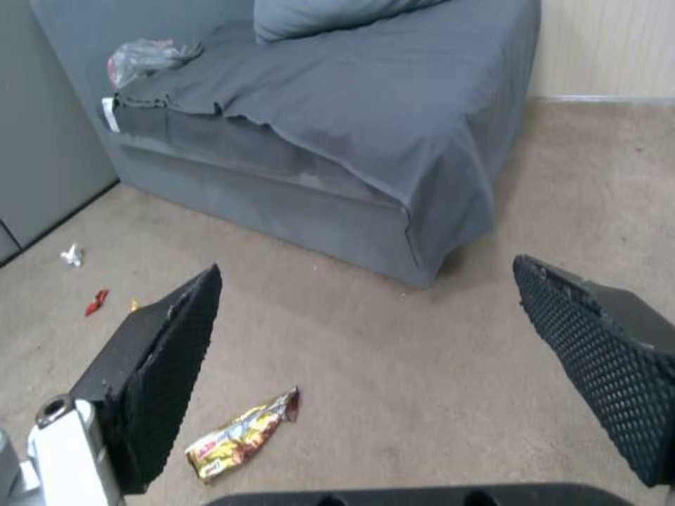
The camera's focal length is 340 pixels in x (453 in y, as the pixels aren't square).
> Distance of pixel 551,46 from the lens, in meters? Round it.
1.09
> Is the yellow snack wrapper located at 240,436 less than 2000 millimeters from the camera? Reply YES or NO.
YES
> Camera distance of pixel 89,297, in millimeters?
1023
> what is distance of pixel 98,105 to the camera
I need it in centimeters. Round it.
124
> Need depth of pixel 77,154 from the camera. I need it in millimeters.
1392
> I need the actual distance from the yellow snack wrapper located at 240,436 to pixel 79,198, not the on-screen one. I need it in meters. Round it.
1.28
